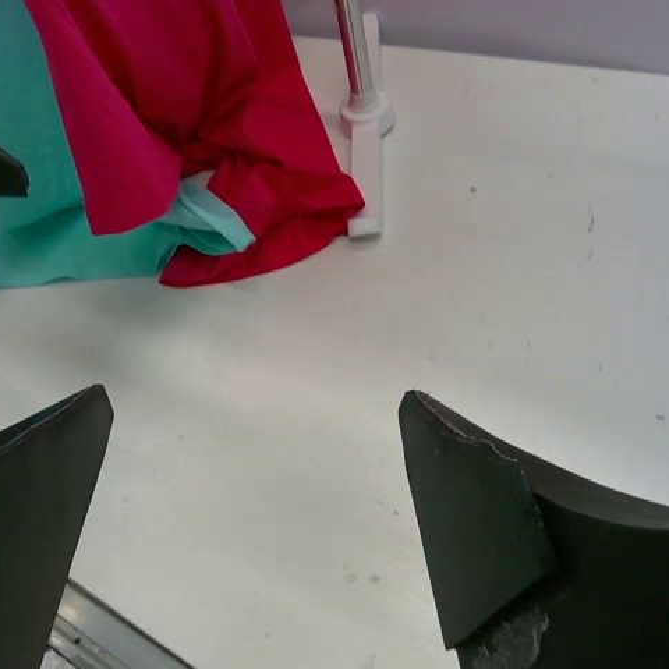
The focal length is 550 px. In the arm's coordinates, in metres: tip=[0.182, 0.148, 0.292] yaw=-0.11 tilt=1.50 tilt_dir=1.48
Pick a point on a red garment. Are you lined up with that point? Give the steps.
Red garment: pixel (174, 89)
Where the gripper would land if lowered vertically: (355, 593)
Offset right in the picture ≈ -0.118 m
Offset up in the picture ≈ 0.404 m
Picture right, in the arm's axes = (cos(yaw), sin(yaw)) = (cos(-0.11), sin(-0.11)) = (0.994, -0.110)
Picture up, in the arm's axes = (-sin(yaw), cos(yaw)) = (0.110, 0.994)
Move = offset right × picture right + offset up × picture up = -0.118 × (0.994, -0.110) + 0.404 × (0.110, 0.994) = (-0.073, 0.415) m
Target = tip + move = (0.182, 0.148) + (-0.073, 0.415) = (0.109, 0.563) m
Length of the move = √((-0.073)² + 0.415²) = 0.421 m
Lined up (within 0.02 m)? 0.421 ≥ 0.02, so no
